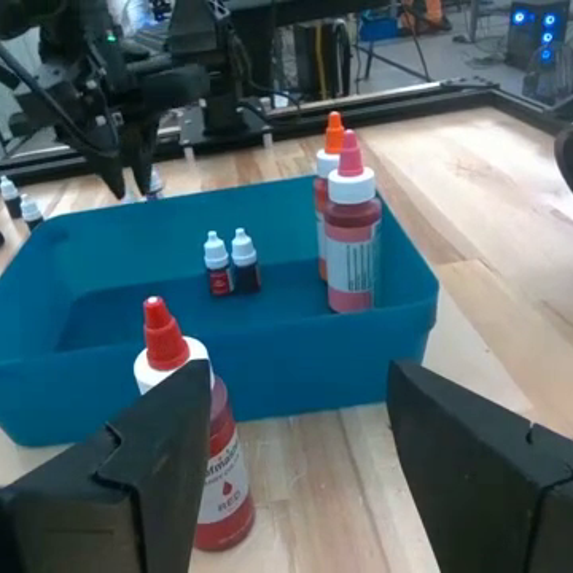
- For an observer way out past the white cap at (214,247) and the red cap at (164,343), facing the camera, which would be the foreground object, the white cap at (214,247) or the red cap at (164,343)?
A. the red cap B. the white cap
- B. the white cap
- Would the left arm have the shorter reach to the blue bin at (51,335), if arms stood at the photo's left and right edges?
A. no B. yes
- B. yes
